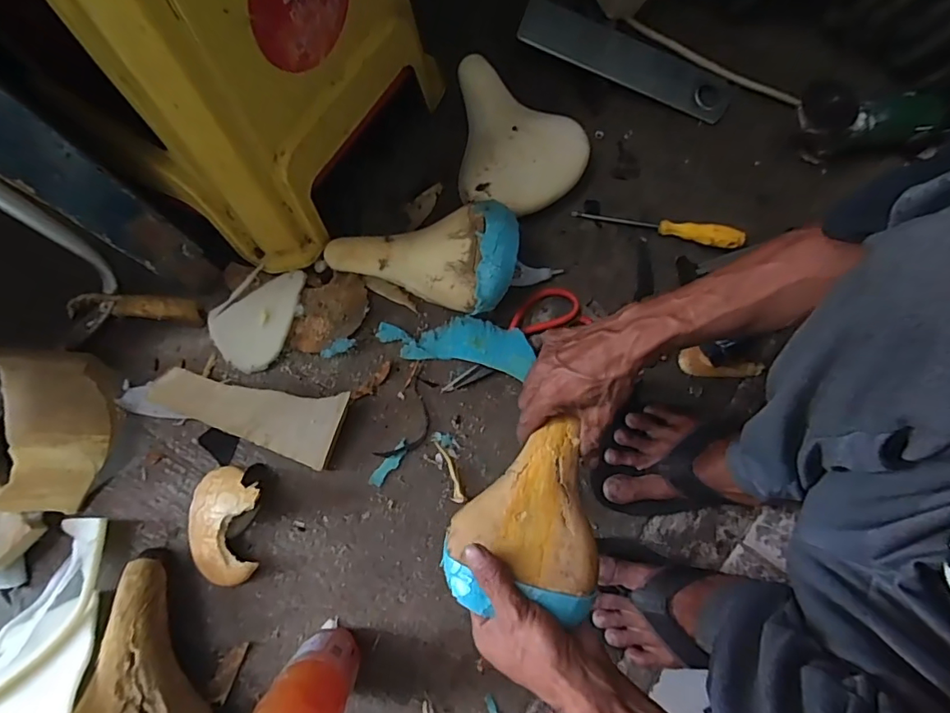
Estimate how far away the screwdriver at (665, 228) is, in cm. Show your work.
Opposite edges: (571, 212), (746, 240)
Physical size parallel to the image plane ≈ 23.2 cm
Size in the image = √((746 − 571)² + (240 − 212)²) = 177 px
Focal length ≈ 520 px
Distance from the camera = focal length × physical size / size in the image = 520 × 23.2 / 177 = 68.2 cm
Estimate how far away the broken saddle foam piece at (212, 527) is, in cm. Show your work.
Opposite edges: (226, 465), (225, 586)
Physical size parallel to the image plane ≈ 13.5 cm
Size in the image = √((226 − 225)² + (586 − 465)²) = 121 px
Distance from the camera = focal length × physical size / size in the image = 520 × 13.5 / 121 = 58.0 cm
